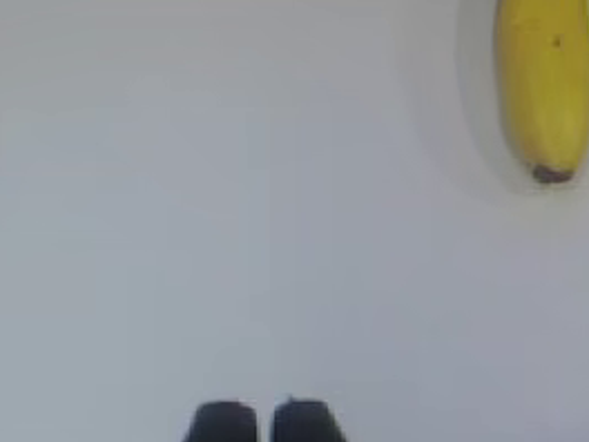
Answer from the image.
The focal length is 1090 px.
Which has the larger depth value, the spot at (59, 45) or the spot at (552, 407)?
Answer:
The spot at (59, 45).
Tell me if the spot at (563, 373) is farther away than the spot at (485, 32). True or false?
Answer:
False.
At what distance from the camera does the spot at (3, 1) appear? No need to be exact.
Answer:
Roughly 48 cm.
